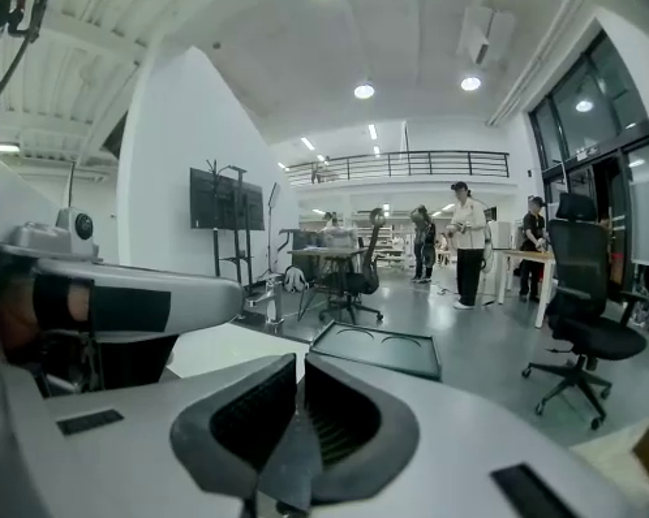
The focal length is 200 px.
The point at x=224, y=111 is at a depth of 2.257 metres.
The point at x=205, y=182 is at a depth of 1.881 metres.
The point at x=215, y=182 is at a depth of 1.947 metres.
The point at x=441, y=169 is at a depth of 5.434 metres.
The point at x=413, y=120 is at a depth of 5.740 metres.
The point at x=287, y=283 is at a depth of 3.065 metres.
